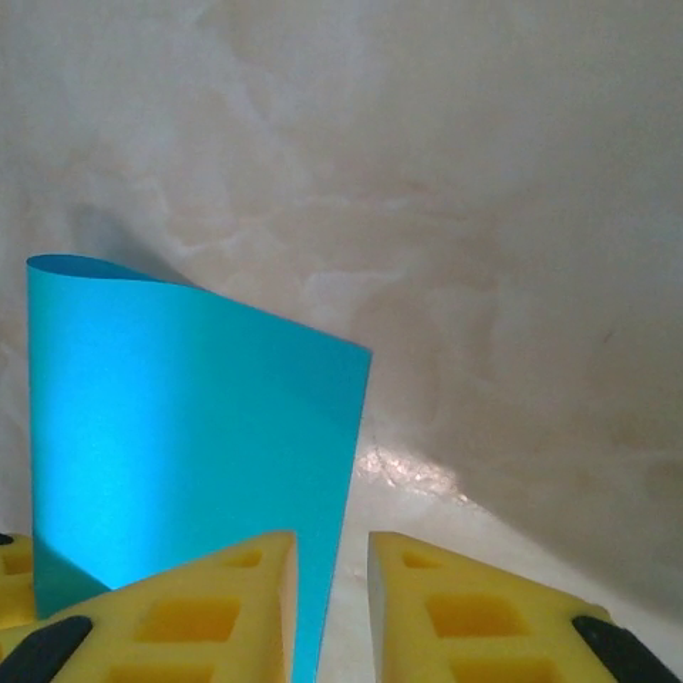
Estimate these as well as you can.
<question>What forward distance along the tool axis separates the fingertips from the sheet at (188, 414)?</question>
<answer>Approximately 48 mm</answer>
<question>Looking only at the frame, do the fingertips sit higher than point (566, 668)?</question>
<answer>Yes</answer>
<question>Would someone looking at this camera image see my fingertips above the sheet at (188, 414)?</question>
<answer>No</answer>
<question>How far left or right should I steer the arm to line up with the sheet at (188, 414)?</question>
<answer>35 mm left</answer>
